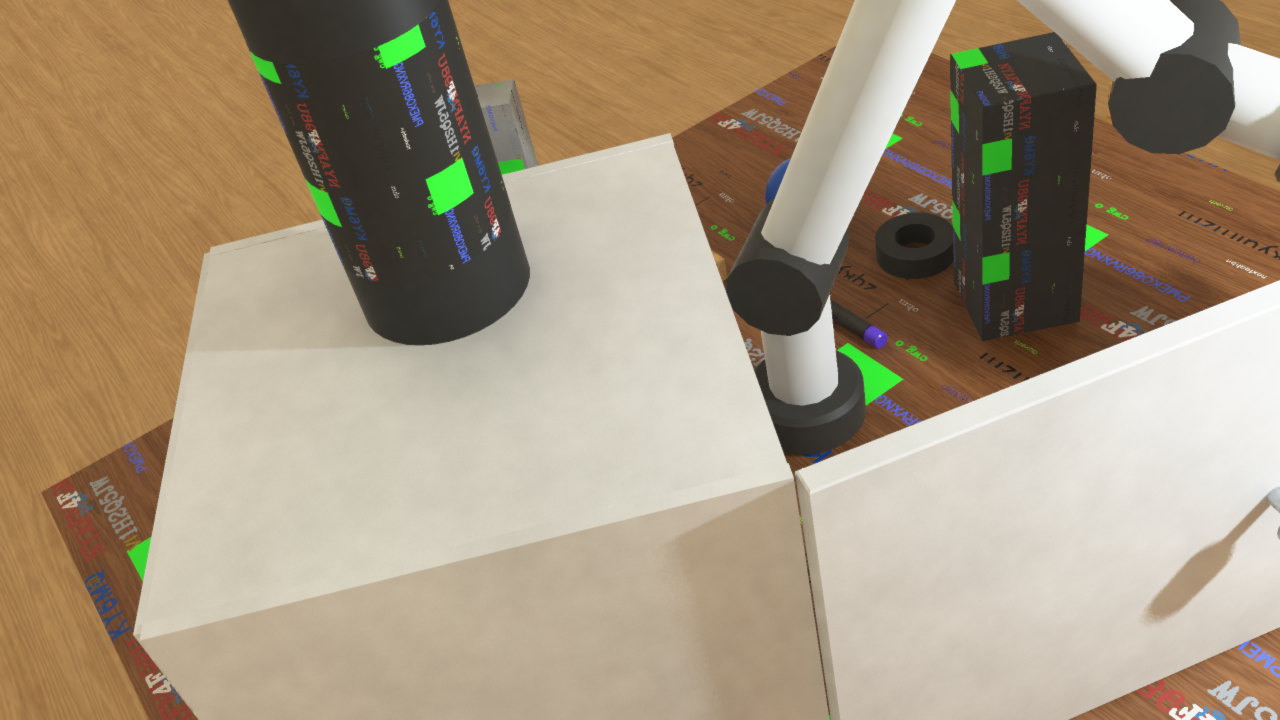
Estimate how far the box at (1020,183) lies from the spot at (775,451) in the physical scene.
Roughly 40.1 cm in a straight line.
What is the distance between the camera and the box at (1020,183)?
Roughly 82.1 cm from the viewpoint.
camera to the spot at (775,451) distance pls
50.8 cm, roughly.
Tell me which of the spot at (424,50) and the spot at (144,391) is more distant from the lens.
The spot at (144,391) is more distant.
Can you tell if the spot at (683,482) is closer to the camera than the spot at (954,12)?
yes
